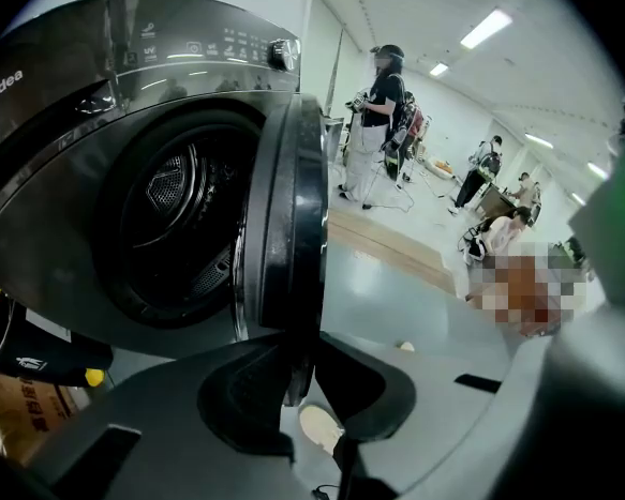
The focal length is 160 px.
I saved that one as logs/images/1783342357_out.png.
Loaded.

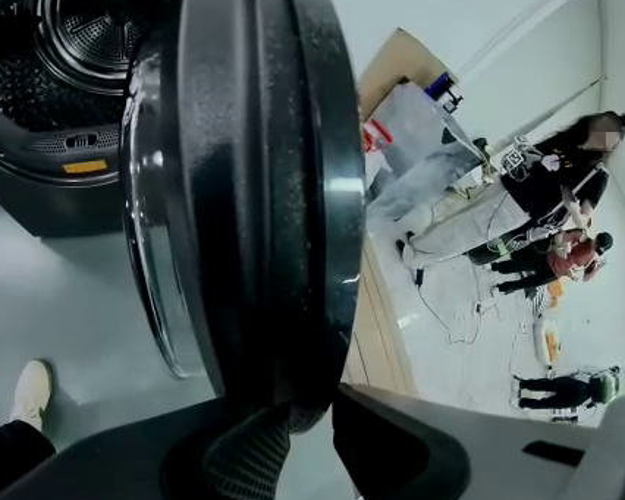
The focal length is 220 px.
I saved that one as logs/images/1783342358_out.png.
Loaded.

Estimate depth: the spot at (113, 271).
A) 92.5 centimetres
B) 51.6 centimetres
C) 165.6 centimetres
B)
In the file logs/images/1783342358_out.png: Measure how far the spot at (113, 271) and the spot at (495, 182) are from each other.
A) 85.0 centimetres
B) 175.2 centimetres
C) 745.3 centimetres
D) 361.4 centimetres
B)
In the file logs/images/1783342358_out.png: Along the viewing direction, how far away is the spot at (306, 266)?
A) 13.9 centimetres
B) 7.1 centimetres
B)
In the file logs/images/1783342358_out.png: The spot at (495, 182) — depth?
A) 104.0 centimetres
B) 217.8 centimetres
A)
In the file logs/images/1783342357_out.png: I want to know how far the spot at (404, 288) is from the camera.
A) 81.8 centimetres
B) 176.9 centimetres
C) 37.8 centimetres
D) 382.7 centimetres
A)
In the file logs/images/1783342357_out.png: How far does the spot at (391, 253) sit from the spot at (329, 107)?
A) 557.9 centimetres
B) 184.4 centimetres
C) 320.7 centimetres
C)
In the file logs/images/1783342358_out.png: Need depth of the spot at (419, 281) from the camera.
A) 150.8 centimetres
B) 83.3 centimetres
A)
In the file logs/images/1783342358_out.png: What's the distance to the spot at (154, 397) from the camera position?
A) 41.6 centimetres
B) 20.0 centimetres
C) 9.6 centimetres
A)
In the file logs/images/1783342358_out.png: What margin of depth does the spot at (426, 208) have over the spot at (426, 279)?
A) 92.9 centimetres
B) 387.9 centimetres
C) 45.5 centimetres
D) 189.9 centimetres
C)
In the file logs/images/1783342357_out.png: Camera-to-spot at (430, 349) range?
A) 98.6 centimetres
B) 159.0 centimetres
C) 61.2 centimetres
C)
